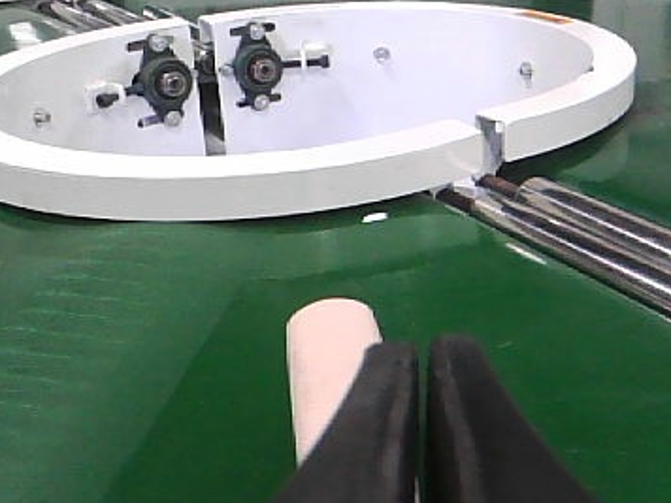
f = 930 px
Prompt: Checking: how far is pixel (x=573, y=317) from my camera right now? Answer in inches. No need to be exact.
Response: approximately 19 inches

Prompt: Say the depth of pixel (x=568, y=330). Answer in inches. No need to be exact.
Response: approximately 19 inches

Prompt: What is the depth value of pixel (x=605, y=338)? Answer in inches. No need to be exact.
Response: approximately 18 inches

Prompt: What is the distance between the camera and pixel (x=666, y=166)? Answer in inches. No need to be exact.
Response: approximately 27 inches

Prompt: If I'm looking through this camera, how far away is pixel (x=400, y=453)? Answer in inches. No need to be exact.
Response: approximately 4 inches

Prompt: does pixel (x=66, y=25) sit closer to the lens than pixel (x=466, y=183) does
Response: nope

Prompt: distance pixel (x=66, y=25) and pixel (x=400, y=453)
Answer in inches. No need to be exact.
Response: approximately 51 inches

